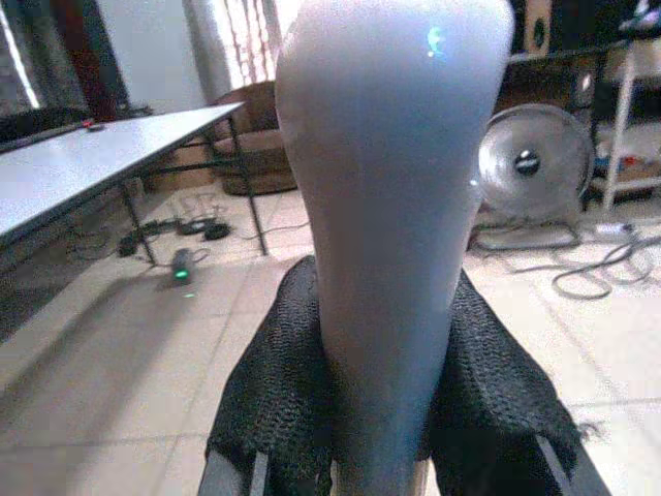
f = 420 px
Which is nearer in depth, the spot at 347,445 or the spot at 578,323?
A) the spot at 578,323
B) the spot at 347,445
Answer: B
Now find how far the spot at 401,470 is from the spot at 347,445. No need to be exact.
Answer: 0.01 meters
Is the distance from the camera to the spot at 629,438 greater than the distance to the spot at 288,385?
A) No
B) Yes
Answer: B
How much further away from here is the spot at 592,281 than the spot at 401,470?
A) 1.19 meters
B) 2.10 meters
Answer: A
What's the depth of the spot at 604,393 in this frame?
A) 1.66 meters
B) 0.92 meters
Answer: B
